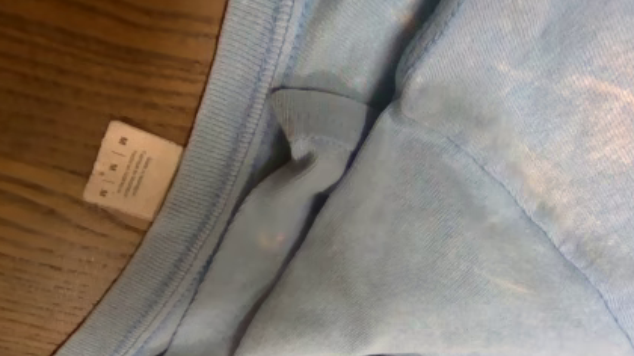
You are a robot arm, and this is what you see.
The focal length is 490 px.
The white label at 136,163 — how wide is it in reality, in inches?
Best guess: 0.9 inches.
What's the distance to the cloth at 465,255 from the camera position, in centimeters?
Somewhere near 14.5 centimeters.
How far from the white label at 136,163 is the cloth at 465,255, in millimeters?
It's about 102 millimeters.
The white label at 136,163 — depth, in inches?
Its depth is about 5.8 inches.
